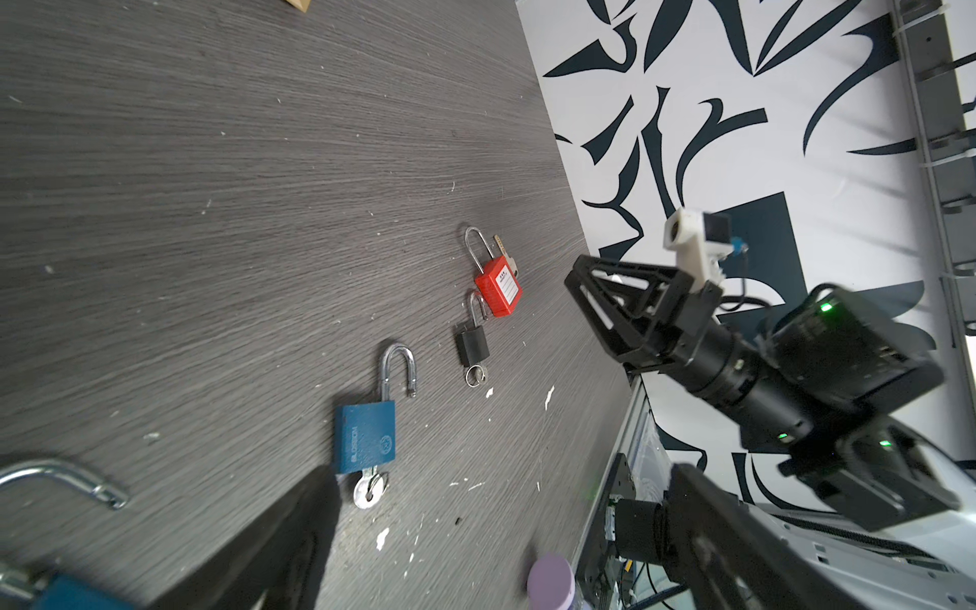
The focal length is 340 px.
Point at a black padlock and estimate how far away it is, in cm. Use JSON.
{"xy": [473, 344], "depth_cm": 30.0}
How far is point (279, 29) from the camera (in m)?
0.224
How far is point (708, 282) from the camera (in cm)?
25.2
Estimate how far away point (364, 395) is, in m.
0.221
